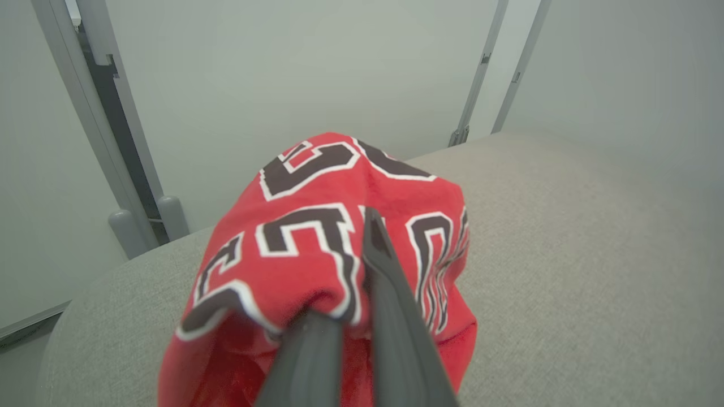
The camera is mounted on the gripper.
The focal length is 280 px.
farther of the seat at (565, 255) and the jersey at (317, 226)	The seat
